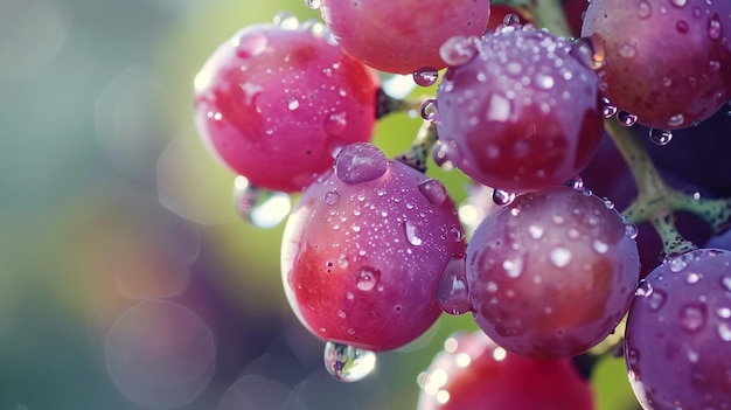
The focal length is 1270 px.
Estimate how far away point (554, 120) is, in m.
0.114
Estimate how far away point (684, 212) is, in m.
0.135
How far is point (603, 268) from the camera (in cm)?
11.8
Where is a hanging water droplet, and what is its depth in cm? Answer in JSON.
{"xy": [259, 205], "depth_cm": 15.5}
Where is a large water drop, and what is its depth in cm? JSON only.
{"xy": [348, 362], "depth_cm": 13.5}
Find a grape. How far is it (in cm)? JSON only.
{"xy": [370, 250], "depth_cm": 12.6}
